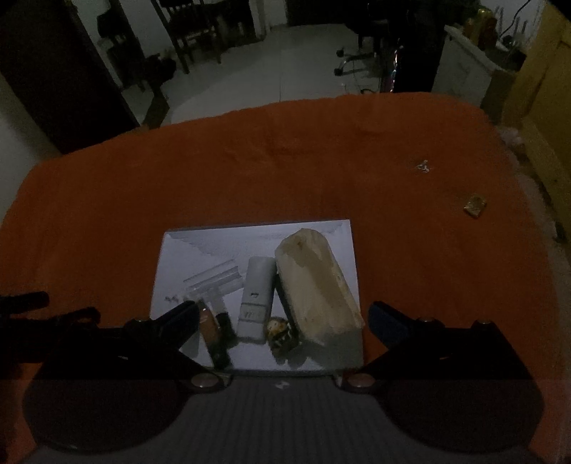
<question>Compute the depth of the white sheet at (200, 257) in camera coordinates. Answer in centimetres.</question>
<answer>47.6 centimetres</answer>
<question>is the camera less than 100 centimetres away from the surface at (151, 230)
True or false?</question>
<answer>true</answer>
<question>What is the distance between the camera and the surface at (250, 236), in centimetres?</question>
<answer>48.1 centimetres</answer>
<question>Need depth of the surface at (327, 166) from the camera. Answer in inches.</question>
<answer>22.7 inches</answer>
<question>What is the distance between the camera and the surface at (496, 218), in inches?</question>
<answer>17.5 inches</answer>
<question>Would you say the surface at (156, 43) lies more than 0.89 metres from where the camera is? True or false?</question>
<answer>true</answer>
